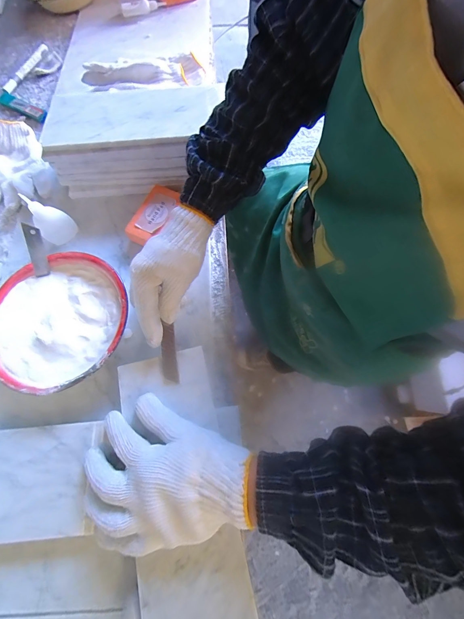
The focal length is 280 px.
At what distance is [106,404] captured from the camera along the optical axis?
0.356 m

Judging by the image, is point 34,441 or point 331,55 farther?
point 34,441

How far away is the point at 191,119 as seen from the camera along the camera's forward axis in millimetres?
356

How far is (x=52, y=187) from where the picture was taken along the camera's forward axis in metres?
0.422

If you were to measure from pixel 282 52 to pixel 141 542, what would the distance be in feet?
1.517

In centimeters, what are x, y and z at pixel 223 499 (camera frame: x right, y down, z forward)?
(-0.8, 15.7, 26.5)

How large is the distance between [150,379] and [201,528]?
0.474ft

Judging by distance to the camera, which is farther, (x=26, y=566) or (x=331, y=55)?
(x=26, y=566)

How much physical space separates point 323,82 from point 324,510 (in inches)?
14.40

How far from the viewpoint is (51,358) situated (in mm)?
332

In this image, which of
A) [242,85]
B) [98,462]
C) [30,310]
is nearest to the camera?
[242,85]

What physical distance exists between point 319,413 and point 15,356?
3.382 feet

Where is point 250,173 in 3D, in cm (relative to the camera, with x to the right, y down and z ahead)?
(2.0, -15.1, 28.6)

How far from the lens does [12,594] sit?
0.319 meters

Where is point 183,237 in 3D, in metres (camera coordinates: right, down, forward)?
(-0.053, -0.080, 0.290)

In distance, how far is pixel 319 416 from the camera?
111.7 centimetres

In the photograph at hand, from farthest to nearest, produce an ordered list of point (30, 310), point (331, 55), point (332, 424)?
point (332, 424) → point (30, 310) → point (331, 55)

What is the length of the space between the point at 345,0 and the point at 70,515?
0.529 m

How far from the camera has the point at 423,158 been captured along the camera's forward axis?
15.9cm

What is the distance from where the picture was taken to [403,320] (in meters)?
0.199

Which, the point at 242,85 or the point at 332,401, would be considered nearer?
the point at 242,85

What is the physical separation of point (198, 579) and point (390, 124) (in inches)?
16.35

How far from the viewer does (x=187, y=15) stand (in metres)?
0.553
